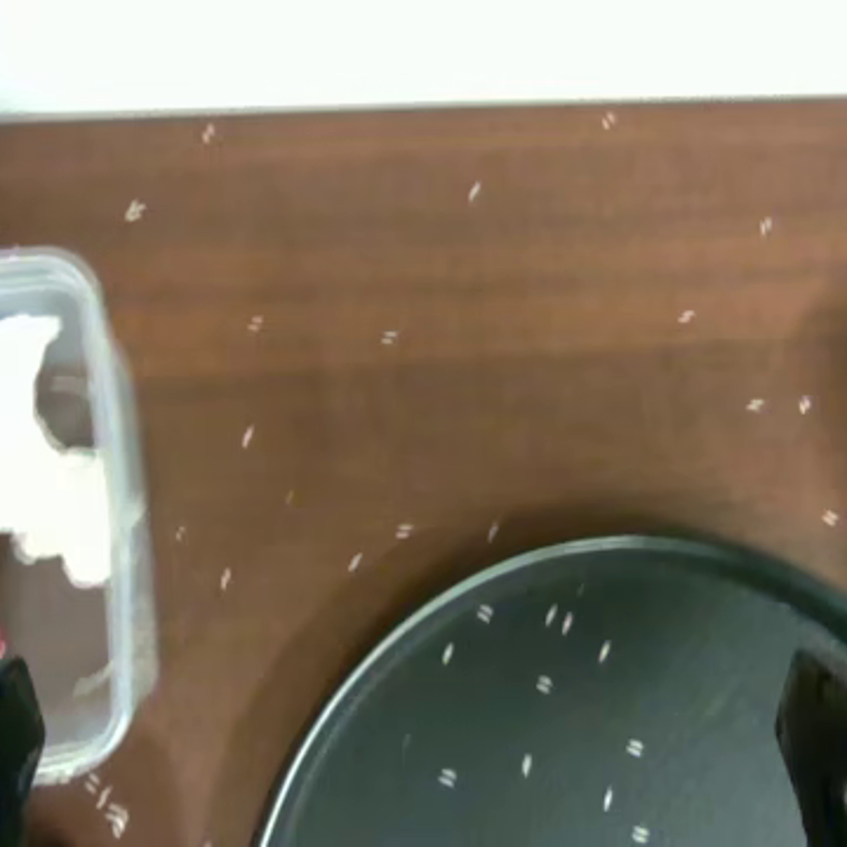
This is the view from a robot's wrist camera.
<question>Do I correct left or right to get aligned with the white tissue? Reply in plain English.</question>
<answer>left</answer>
<question>How far ahead of the fingertips is the white tissue, measured along the gripper's pointing direction (centimeters)? Reply in plain English.</question>
<answer>21.9 cm in the pointing direction.</answer>
